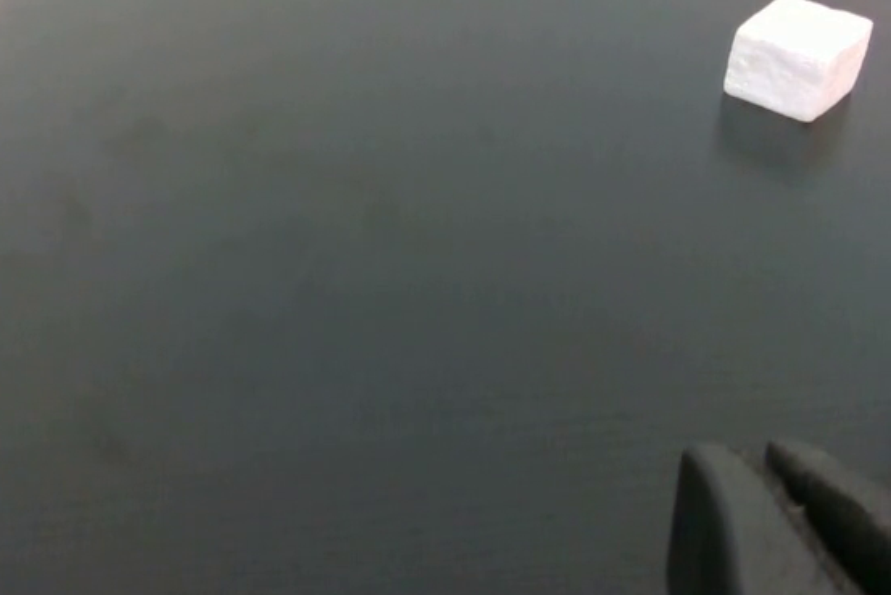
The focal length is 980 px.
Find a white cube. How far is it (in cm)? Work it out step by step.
Pixel: (799, 52)
Edge pixels: (734, 36), (857, 77)
Apparent size = sqrt((857 - 734)^2 + (77 - 36)^2) = 130 px
True size: about 4.5 cm
Distance = focal length * true size / apparent size = 980 * 4.5 / 130 = 33.9 cm
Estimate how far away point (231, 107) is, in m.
0.39
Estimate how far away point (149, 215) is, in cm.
33.4
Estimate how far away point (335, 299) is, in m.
0.29
